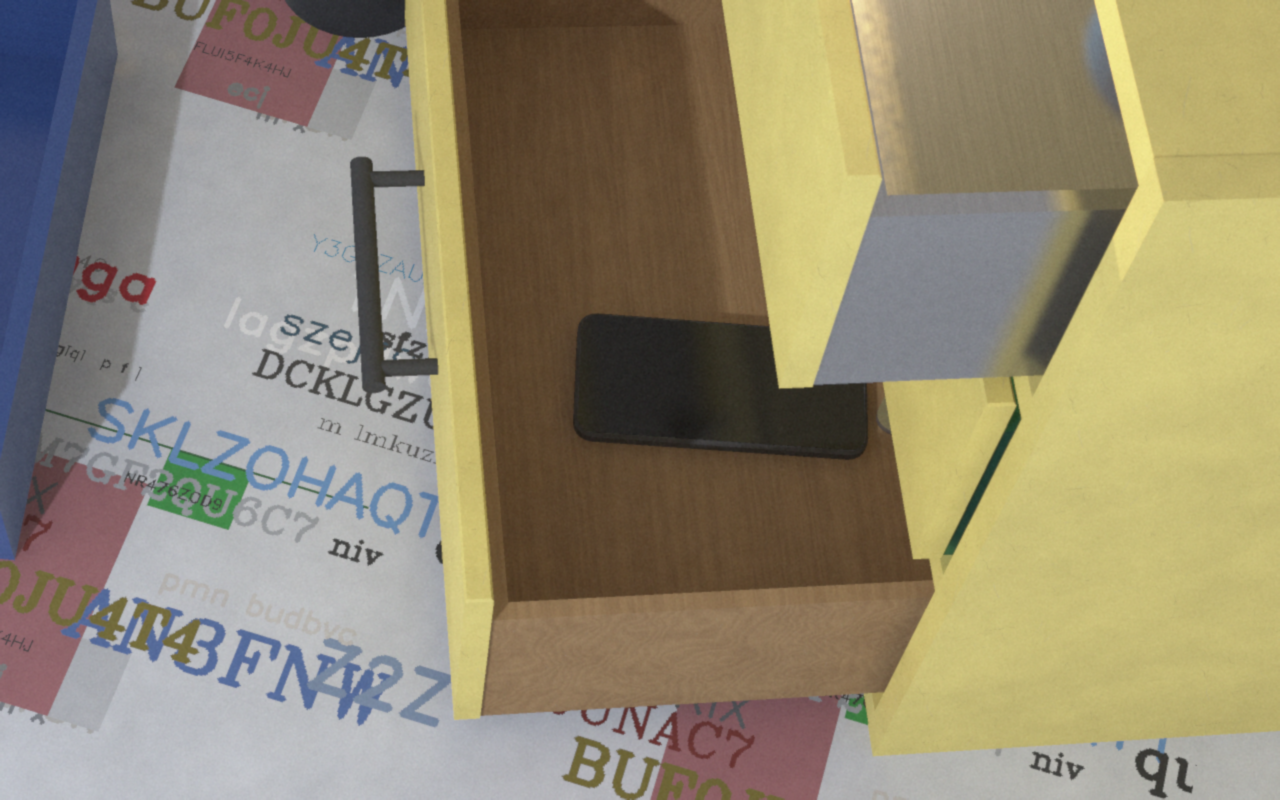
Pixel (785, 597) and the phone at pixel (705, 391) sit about 18.4 centimeters from each other.
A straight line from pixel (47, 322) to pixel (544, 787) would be 32.9 centimeters long.
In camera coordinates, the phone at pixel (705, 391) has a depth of 119.4 centimeters.
